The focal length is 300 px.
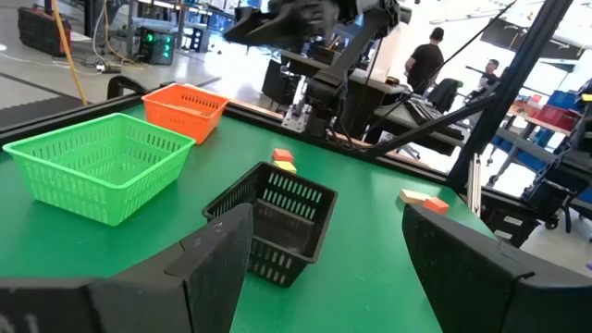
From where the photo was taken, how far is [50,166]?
266mm

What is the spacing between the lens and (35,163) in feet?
0.866

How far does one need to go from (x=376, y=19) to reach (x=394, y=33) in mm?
297

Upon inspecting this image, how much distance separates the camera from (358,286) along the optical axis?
1.066 ft

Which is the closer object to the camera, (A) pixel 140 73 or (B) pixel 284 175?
(B) pixel 284 175

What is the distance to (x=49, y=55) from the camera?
320.3 cm

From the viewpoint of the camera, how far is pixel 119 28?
12.822 feet

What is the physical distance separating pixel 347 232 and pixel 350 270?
0.246 feet

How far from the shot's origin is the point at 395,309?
1.018 ft

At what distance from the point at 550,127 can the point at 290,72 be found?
8.203 ft

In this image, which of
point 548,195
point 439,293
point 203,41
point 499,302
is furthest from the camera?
point 203,41

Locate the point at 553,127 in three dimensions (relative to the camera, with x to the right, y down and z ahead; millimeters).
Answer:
(2108, -346, 2447)

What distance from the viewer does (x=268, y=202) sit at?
411mm

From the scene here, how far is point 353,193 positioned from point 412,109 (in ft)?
2.163

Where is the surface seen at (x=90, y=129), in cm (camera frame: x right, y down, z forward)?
(-25.2, -4.8, 35.8)

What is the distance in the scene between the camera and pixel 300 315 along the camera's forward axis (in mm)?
267

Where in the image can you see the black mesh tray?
(277, 217)

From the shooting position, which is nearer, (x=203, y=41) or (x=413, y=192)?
(x=413, y=192)
